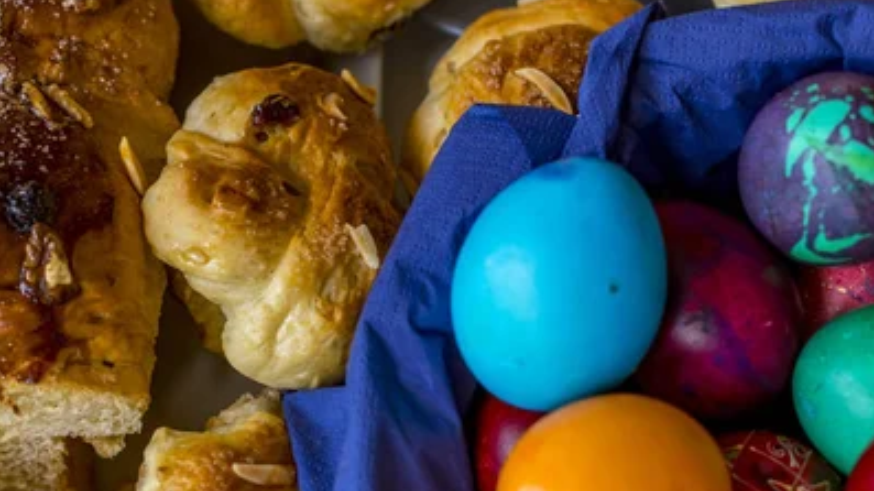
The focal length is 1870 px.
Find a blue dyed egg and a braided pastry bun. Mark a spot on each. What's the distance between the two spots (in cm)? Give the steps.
Blue dyed egg: at (560, 285), depth ≈ 40.0 cm
Braided pastry bun: at (278, 219), depth ≈ 46.9 cm
Difference in the image plane ≈ 6.5 cm
Depth difference = 46.9 - 40.0 = 6.9 cm
Distance = √(difference in the image plane² + depth difference²) = √(6.5² + 6.9²) = 9.5 cm
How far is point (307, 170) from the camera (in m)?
0.480
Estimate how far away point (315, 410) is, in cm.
46.7
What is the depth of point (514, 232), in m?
0.408
